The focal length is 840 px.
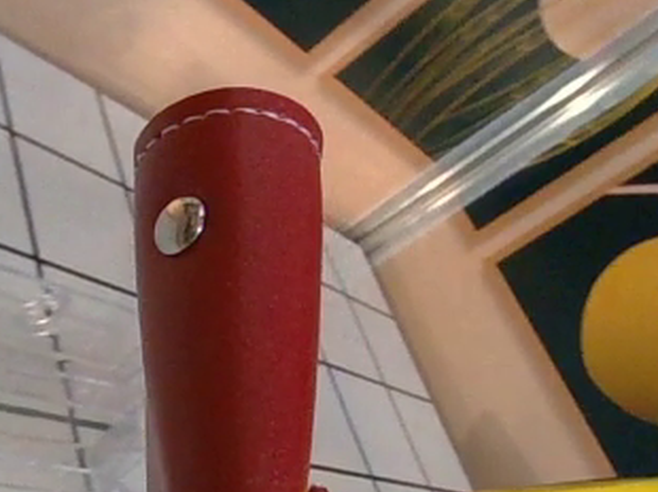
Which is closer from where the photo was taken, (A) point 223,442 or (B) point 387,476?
(A) point 223,442

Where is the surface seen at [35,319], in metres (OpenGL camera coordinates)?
(-0.151, -0.037, -0.414)

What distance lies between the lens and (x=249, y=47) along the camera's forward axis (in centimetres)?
70.6

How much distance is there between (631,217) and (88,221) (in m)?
0.561

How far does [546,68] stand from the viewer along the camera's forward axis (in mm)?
886

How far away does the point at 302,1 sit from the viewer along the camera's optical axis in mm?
692

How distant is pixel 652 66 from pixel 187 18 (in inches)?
18.80

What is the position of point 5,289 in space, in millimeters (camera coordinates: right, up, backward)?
(-164, -21, -408)

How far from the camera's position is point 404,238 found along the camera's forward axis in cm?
97.2

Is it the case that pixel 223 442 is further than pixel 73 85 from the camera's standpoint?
No

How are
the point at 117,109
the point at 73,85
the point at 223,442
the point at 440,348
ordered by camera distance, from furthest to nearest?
the point at 440,348, the point at 117,109, the point at 73,85, the point at 223,442

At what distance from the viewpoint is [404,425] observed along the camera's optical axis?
0.744 metres

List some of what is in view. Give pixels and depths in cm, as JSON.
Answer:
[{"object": "wallet", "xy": [230, 427], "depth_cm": 7.7}]

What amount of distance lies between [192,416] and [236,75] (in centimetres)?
67.0

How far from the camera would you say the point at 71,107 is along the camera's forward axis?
0.579 meters

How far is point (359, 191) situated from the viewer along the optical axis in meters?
0.930

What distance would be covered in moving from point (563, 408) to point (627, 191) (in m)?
0.221

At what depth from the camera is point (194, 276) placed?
84 millimetres
